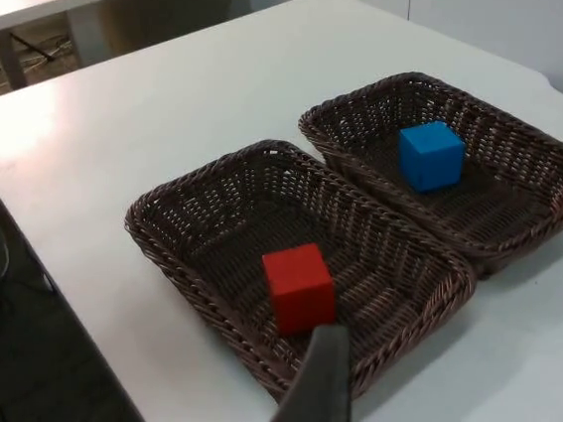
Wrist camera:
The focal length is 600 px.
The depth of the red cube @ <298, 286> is 48.1 centimeters.
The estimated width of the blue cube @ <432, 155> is 7.0 centimeters.
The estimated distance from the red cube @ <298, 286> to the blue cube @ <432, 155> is 21.8 centimeters.
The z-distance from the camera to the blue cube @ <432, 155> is 61.3 centimeters.
